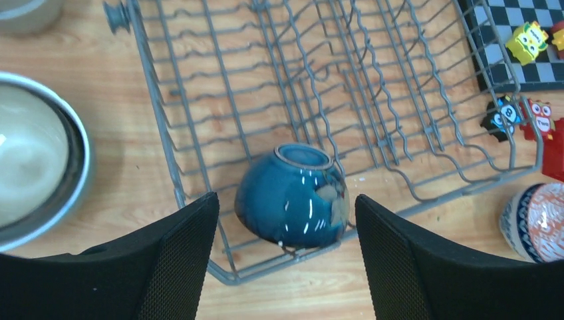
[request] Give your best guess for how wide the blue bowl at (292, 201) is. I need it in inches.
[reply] 4
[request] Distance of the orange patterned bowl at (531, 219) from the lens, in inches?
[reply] 15
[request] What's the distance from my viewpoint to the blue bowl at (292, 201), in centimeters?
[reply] 25
